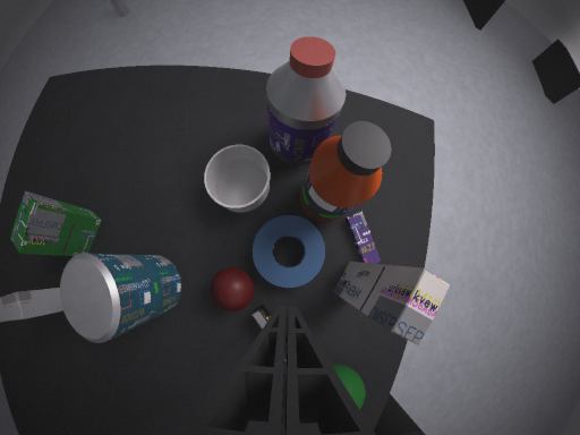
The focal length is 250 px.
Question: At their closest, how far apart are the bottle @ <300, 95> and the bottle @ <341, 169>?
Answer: 1.5 cm.

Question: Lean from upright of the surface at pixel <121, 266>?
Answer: 0 degrees.

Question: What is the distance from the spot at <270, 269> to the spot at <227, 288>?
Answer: 4.7 cm.

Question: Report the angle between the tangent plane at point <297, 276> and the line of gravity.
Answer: 90 degrees.

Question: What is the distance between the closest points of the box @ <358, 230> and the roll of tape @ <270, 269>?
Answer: 3.4 cm.

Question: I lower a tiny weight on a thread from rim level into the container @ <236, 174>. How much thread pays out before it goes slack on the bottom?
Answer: 3.2 cm.

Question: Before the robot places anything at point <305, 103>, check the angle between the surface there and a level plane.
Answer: 56 degrees.

